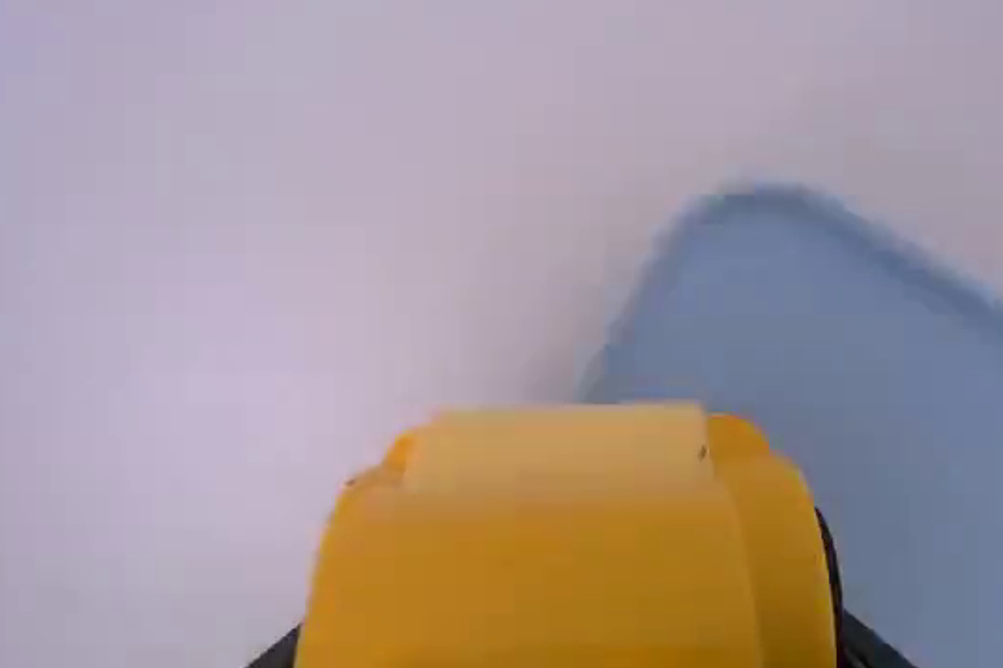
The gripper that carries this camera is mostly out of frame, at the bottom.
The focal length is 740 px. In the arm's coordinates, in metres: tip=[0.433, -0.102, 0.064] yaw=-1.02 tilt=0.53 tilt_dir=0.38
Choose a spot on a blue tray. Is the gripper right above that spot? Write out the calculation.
Blue tray: pixel (949, 470)
Going straight down, the gripper lands at: (582, 651)
Offset right in the picture ≈ 0.113 m
Offset up in the picture ≈ 0.015 m
Picture right, in the arm's axes = (cos(yaw), sin(yaw)) = (cos(-1.02), sin(-1.02)) = (0.523, -0.852)
Picture up, in the arm's axes = (-sin(yaw), cos(yaw)) = (0.852, 0.523)
Move = offset right · picture right + offset up · picture up = 0.113 · (0.523, -0.852) + 0.015 · (0.852, 0.523) = (0.072, -0.088) m
Goal = tip + move = (0.433, -0.102) + (0.072, -0.088) = (0.505, -0.190) m
Length of the move = √(0.072² + (-0.088)²) = 0.114 m
Lined up (within 0.02 m)? 0.114 ≥ 0.02, so no
